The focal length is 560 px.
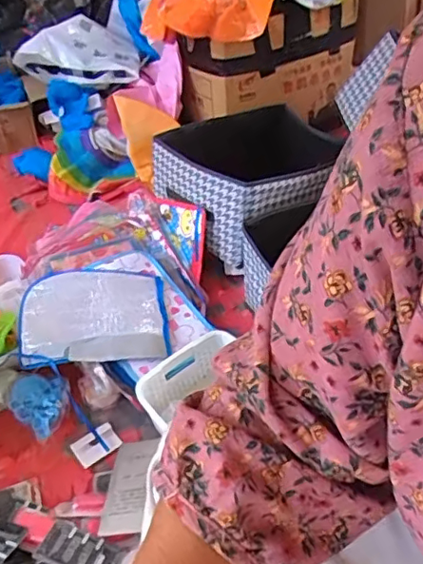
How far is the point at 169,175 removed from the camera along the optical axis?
46.28 inches

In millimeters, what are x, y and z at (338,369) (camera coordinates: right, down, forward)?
(63, 44, 274)

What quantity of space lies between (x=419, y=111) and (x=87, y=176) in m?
1.385

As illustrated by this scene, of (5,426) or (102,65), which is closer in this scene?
(5,426)

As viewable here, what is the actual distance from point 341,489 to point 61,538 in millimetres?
561

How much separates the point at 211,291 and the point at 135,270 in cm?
17.0

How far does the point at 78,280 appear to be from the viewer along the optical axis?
1063 mm

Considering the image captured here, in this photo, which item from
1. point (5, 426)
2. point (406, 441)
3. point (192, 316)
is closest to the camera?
point (406, 441)

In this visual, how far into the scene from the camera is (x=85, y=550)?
743mm

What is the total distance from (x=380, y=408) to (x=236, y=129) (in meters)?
1.158

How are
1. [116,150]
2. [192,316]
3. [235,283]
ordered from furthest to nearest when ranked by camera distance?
[116,150], [235,283], [192,316]

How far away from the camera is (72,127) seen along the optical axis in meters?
1.627

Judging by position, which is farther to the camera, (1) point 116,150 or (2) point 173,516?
(1) point 116,150

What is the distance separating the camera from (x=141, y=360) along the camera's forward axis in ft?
3.211

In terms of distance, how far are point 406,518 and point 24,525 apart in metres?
0.633

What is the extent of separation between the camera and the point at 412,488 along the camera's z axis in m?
0.307

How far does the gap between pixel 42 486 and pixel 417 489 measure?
27.70 inches

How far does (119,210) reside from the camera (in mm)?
1271

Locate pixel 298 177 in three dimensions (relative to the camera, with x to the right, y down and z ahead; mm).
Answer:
(170, -205, 1097)

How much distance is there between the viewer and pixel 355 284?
0.260m

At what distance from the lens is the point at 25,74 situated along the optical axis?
5.351 feet

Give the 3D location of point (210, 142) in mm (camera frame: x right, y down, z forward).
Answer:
(-2, -328, 1321)

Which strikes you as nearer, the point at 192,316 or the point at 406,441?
the point at 406,441
